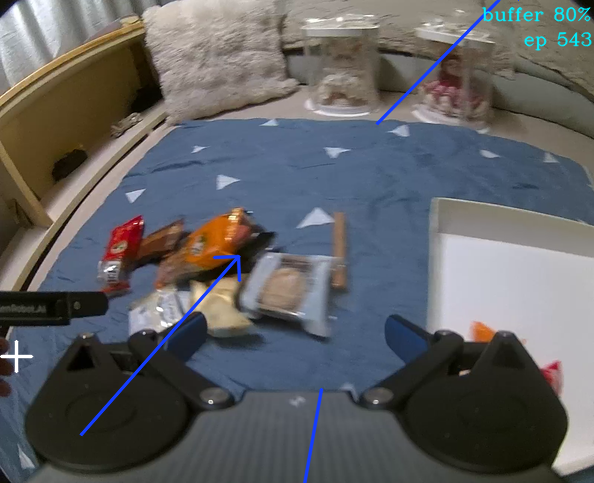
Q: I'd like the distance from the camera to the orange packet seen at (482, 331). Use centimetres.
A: 20.1 cm
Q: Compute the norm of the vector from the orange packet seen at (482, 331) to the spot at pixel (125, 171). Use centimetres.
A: 65.7 cm
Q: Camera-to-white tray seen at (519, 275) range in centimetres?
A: 24.0 cm
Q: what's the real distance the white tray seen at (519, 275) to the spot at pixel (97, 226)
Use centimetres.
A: 61.1 cm
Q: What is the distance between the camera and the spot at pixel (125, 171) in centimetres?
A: 48.9 cm
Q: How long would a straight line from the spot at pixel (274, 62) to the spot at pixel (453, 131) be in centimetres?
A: 48.2 cm
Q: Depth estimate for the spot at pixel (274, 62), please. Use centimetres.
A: 60.1 cm
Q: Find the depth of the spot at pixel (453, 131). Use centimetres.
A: 42.3 cm
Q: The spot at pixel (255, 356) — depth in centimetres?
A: 23.9 cm
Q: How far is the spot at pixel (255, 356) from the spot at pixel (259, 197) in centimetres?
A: 22.7 cm
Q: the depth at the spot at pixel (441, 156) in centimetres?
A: 38.9 cm
